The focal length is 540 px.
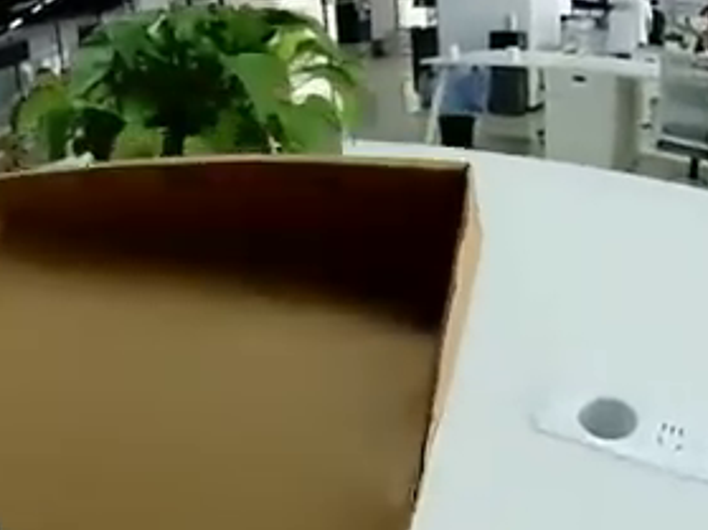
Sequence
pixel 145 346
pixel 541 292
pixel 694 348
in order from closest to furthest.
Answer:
1. pixel 145 346
2. pixel 694 348
3. pixel 541 292

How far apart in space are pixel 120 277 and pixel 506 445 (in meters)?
0.240

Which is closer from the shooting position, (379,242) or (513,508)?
(379,242)

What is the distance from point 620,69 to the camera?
8.451ft

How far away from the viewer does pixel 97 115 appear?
47.4cm

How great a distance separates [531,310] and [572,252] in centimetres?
13.8

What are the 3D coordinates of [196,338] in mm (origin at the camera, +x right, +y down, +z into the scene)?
(-59, 27, 194)

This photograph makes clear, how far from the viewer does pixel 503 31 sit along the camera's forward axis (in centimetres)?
468.6

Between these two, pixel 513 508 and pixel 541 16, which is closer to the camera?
pixel 513 508

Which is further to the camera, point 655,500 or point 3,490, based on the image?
point 655,500

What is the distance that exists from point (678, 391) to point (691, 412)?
2.3 centimetres

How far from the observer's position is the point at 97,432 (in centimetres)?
18.3

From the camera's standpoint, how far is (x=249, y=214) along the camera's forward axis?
0.670 feet

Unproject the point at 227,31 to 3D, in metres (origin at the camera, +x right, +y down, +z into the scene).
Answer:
(-0.124, -0.228, 0.478)

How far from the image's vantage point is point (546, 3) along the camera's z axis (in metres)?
4.716

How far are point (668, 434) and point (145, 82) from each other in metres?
0.512

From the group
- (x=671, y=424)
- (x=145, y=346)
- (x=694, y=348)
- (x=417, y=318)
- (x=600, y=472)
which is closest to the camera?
(x=417, y=318)

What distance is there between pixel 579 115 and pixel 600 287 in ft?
8.700

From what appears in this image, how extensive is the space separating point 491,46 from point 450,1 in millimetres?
684

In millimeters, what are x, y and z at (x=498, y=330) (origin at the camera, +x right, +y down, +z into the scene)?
(118, 53, 423)

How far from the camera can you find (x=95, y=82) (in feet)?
1.307

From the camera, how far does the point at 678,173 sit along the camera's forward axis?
2621mm

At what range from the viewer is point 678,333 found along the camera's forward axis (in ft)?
1.275
